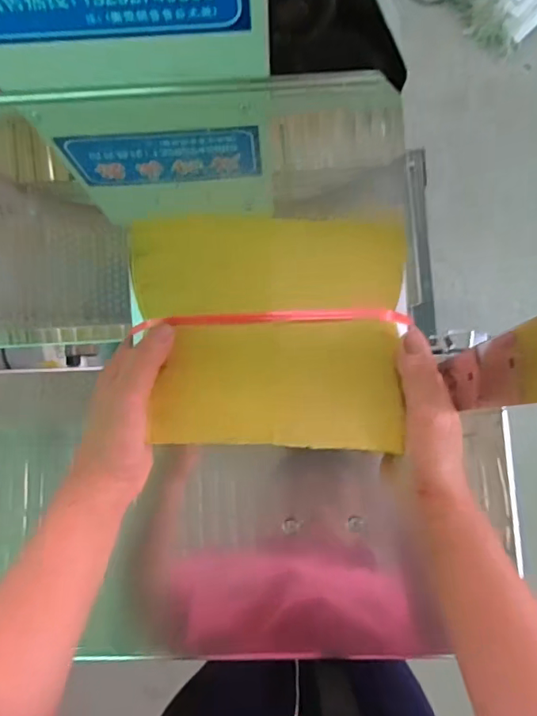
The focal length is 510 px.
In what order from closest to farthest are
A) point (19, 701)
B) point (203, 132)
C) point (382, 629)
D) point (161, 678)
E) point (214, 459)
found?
point (19, 701), point (382, 629), point (203, 132), point (214, 459), point (161, 678)

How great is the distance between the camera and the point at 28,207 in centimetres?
101.3

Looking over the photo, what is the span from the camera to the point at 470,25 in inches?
49.98

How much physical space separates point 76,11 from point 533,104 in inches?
45.85

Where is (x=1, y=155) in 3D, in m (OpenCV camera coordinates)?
(-0.484, -0.366, 0.931)

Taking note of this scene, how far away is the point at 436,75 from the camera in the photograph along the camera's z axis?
4.210ft

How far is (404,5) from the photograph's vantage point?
1.272 m

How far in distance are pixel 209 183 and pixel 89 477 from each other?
0.501m

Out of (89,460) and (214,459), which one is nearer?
(89,460)

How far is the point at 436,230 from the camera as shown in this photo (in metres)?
1.218

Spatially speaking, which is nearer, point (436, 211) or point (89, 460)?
point (89, 460)

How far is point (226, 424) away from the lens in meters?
0.351

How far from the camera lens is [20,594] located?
0.976ft

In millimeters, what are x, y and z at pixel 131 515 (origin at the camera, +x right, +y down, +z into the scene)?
(-149, 170, 558)

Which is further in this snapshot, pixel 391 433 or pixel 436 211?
pixel 436 211

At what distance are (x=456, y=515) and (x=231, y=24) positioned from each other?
0.422 meters

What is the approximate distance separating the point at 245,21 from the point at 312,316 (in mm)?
267

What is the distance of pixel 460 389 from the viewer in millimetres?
365

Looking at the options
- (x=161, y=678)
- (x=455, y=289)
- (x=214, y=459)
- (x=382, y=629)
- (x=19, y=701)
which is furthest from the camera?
(x=455, y=289)

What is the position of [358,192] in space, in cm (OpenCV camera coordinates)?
(9.5, -17.5, 54.4)

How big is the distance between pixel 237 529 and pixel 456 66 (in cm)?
121.6

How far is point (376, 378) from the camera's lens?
13.74 inches

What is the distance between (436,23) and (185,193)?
3.177ft
